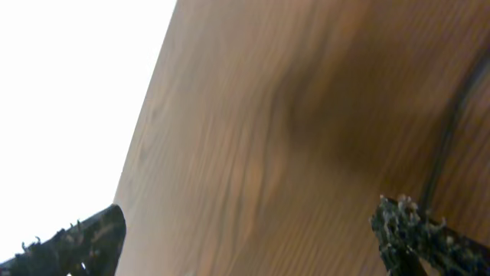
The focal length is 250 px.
Right now, the wooden side board seen at column 302, row 89 is 132 mm from the gripper tips.
